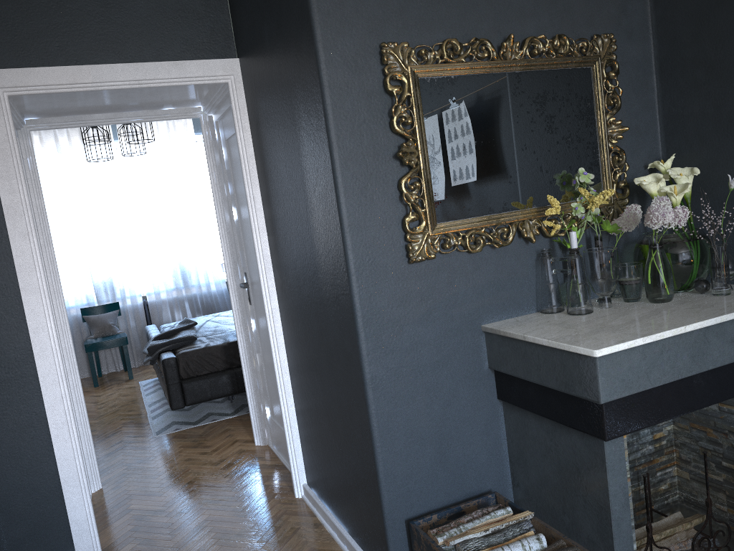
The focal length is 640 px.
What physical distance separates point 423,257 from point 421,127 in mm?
463

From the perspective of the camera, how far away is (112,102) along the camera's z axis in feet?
11.4

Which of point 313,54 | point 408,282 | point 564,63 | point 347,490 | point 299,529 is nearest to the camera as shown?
point 313,54

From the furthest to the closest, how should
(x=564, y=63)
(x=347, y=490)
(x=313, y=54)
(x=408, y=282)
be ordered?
(x=347, y=490), (x=564, y=63), (x=408, y=282), (x=313, y=54)

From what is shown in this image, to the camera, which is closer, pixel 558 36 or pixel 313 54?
pixel 313 54

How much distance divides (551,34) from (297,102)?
103 cm

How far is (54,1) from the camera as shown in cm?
282

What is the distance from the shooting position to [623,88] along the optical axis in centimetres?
264

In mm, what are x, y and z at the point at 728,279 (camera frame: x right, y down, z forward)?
(1335, -23, 2346)

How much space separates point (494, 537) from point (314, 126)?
5.09ft

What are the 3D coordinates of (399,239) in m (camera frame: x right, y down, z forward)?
(0.12, -0.16, 2.29)

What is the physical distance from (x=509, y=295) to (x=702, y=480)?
1.20 m

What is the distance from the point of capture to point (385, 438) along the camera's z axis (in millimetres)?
2315

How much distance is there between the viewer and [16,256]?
279cm

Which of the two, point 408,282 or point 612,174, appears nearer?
point 408,282

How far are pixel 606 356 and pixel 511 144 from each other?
92 centimetres

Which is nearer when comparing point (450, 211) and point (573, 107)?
point (450, 211)

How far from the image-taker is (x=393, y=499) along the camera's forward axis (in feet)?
7.70

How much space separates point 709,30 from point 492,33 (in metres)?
0.85

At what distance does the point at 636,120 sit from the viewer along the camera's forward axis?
267cm

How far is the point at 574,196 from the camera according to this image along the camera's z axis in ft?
8.36

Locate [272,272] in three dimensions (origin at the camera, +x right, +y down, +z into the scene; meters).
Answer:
(-0.48, -0.07, 3.24)

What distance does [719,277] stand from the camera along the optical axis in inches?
92.4
